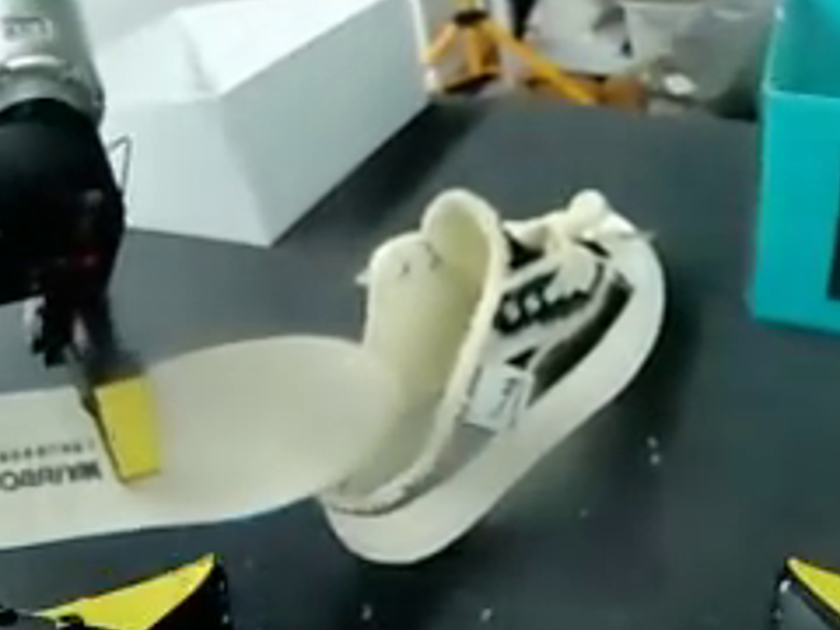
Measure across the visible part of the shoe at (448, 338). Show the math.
True size ≈ 13.6 cm
Endpoints: (375, 258), (549, 449)
Size in pixels = √((549 - 375)² + (449 - 258)²) = 258 px
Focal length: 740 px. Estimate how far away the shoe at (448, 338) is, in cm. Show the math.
Distance = focal length · true size / size in pixels = 740 · 13.6 / 258 = 39.0 cm
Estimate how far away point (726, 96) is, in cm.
174.9
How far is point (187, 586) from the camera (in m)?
0.094
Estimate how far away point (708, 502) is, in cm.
35.5
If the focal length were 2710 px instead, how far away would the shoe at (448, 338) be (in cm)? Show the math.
Distance = focal length · true size / size in pixels = 2710 · 13.6 / 258 = 142.9 cm
